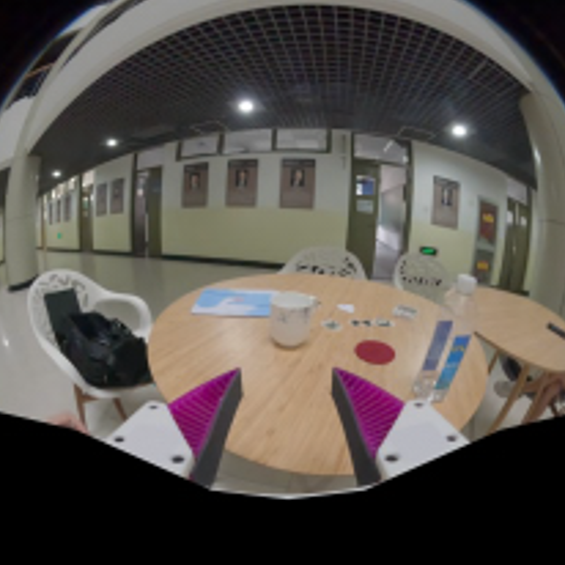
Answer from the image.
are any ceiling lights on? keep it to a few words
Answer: Yes, several are lit
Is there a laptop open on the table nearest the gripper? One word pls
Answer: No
farther from camera: the point at x=415, y=223 or the round wooden table at x=256, y=388?
Answer: the point at x=415, y=223
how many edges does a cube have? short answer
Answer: 12 edges
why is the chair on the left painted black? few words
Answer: It's white, not black
